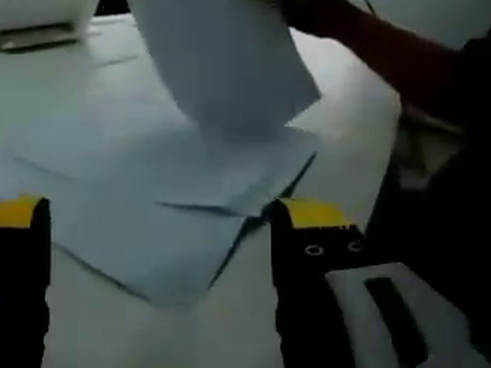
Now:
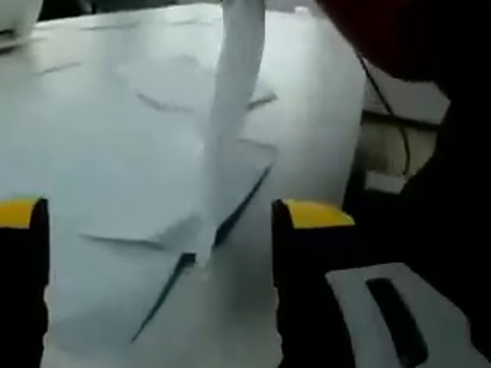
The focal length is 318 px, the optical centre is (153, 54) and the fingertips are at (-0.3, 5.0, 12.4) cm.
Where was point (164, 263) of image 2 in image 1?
[231, 226]
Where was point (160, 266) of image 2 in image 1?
[227, 229]
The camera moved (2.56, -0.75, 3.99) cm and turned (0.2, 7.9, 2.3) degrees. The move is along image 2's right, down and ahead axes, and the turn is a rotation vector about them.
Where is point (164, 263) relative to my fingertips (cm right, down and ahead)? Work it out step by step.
Match in image 1: (231, 226)
Lens distortion: too large to triangulate
Depth by eye ≈ 18.9 cm
Right of the camera ≈ 0.8 cm
Down from the camera ≈ 14.7 cm
From the fingertips = (right, down, depth) − fingertips = (0.8, 14.7, 18.9) − (-0.3, 5.0, 12.4) = (1.1, 9.7, 6.5) cm
Between the fingers? no
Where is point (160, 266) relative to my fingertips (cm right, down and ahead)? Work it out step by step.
Match in image 1: (227, 229)
Lens distortion: too large to triangulate
Depth by eye ≈ 18.6 cm
Right of the camera ≈ 0.4 cm
Down from the camera ≈ 14.7 cm
From the fingertips = (right, down, depth) − fingertips = (0.4, 14.7, 18.6) − (-0.3, 5.0, 12.4) = (0.7, 9.7, 6.2) cm
Between the fingers? no
